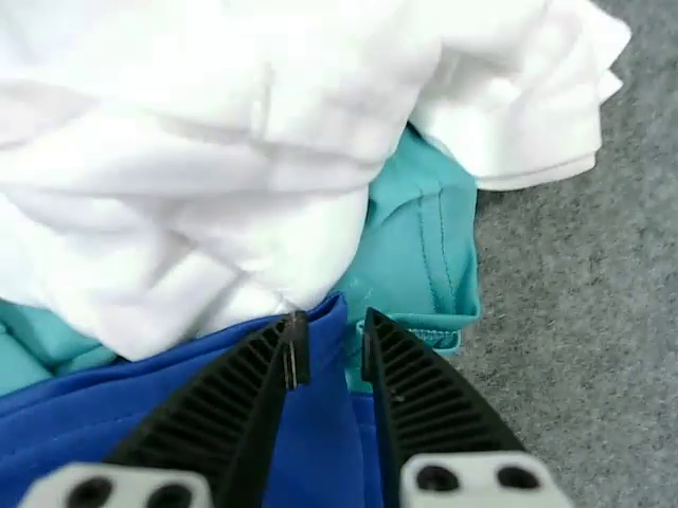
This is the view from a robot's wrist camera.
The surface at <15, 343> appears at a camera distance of 13 cm.
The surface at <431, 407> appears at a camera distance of 9 cm.
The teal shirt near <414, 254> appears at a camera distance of 16 cm.
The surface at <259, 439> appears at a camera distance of 10 cm.
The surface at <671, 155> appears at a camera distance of 18 cm.
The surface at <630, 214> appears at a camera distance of 18 cm.
